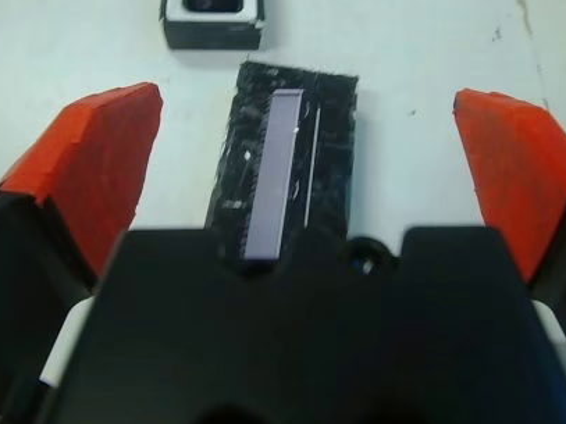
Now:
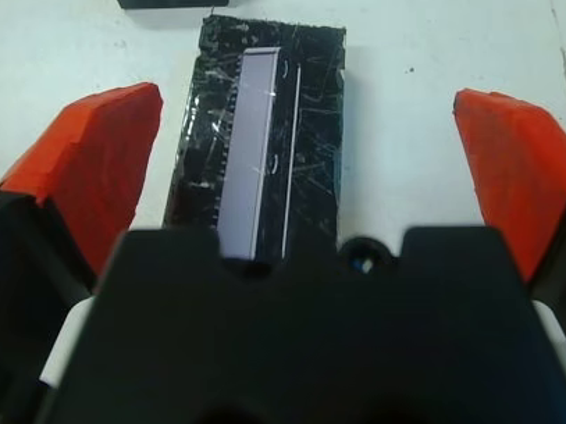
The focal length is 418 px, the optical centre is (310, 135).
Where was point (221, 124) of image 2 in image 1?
[252, 153]
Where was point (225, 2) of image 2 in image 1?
[257, 46]
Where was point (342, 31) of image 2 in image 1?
[355, 79]
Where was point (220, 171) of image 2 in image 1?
[250, 193]
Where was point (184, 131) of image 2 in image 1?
[221, 158]
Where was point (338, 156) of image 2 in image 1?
[349, 185]
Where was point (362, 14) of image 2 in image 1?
[372, 64]
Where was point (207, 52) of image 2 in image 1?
[243, 91]
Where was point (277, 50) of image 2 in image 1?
[301, 92]
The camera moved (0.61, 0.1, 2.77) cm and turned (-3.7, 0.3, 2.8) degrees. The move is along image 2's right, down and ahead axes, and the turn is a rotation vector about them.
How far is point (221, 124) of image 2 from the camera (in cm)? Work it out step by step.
Match in image 1: (252, 153)
Lens distortion: small
Corrected for the turn = (252, 153) rotated by (3.7, -0.3, -2.8) degrees = (250, 129)
Parallax in x = 250 − 221 = 29 px
Pixels from centre = 250 − 310 = -60 px
Depth = (focal length × move right − pixels from centre × move ahead) ÷ parallax = (418 × 0.61 − (-60) × 2.77) ÷ 29 = (254.98 − (-166.2)) ÷ 29 = 421.18 ÷ 29 = 14.5 cm
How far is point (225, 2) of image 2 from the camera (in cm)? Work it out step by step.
Match in image 1: (257, 46)
Lens distortion: small
Corrected for the turn = (257, 46) rotated by (3.7, -0.3, -2.8) degrees = (249, 20)
Parallax in x = 249 − 225 = 24 px
Pixels from centre = 249 − 310 = -61 px
Depth = (focal length × move right − pixels from centre × move ahead) ÷ parallax = (418 × 0.61 − (-61) × 2.77) ÷ 24 = (254.98 − (-168.97)) ÷ 24 = 423.95 ÷ 24 = 17.7 cm
